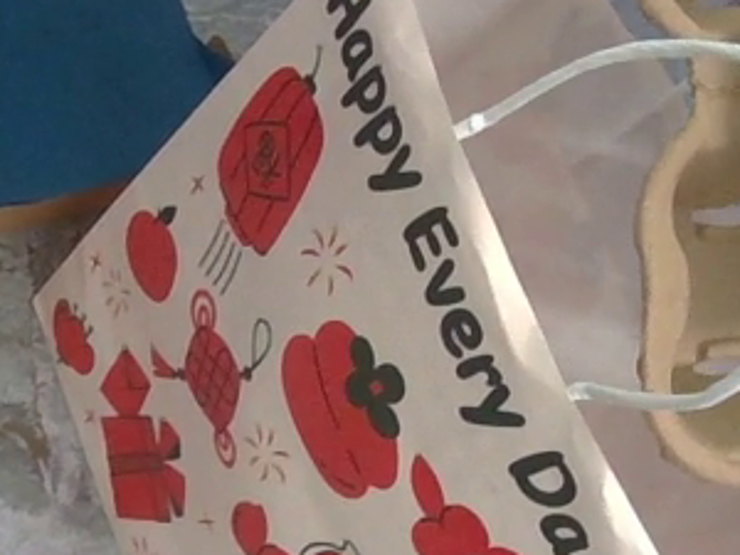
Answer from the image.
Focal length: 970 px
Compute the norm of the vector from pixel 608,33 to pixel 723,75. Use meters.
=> ~0.086 m
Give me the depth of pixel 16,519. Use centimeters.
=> ~40.5 cm
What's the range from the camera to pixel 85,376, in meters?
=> ~0.428 m
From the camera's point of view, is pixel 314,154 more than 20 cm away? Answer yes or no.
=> yes
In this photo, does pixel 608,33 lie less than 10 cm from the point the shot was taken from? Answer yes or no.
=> no
